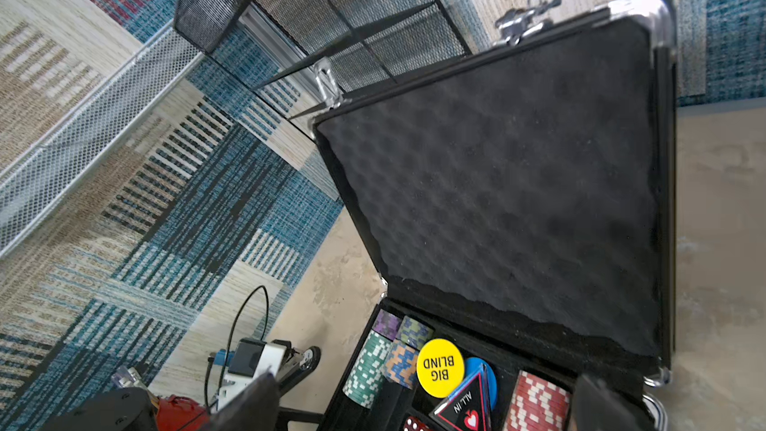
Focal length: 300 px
to reach the chrome corner cap at 646,5 do the jaws go right?
a: Yes b: No
a

From the wrist cam's point of view, where is the silver latch at 518,26 relative to the gripper's aim, horizontally and vertically?
a: 4.3 centimetres right, 10.1 centimetres up b: 4.3 centimetres left, 10.1 centimetres down c: 4.3 centimetres left, 10.1 centimetres up d: 4.3 centimetres right, 10.1 centimetres down
a

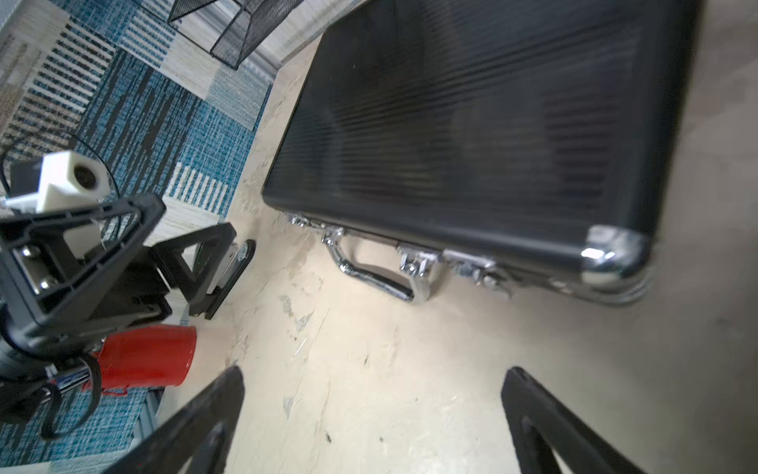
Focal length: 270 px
to reach the chrome corner cap at 617,249 do the jaws go right?
a: Yes b: No
a

